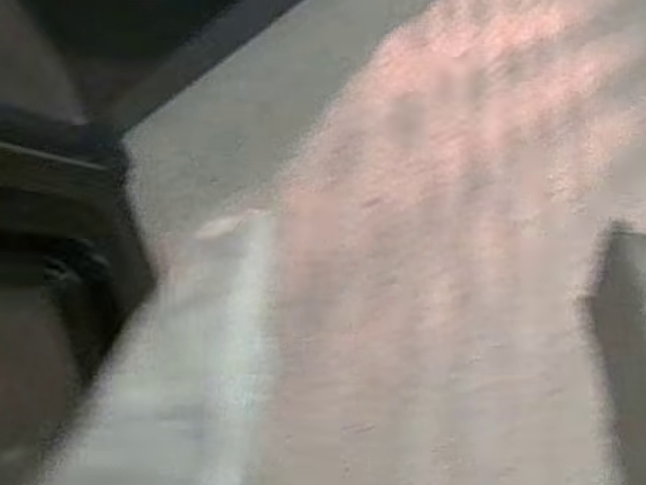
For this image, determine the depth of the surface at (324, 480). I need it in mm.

398

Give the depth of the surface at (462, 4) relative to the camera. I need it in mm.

388

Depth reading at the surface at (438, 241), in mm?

385

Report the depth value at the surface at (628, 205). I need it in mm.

357

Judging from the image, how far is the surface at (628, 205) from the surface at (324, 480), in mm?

173

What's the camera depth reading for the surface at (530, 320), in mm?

368

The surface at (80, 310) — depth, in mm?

405

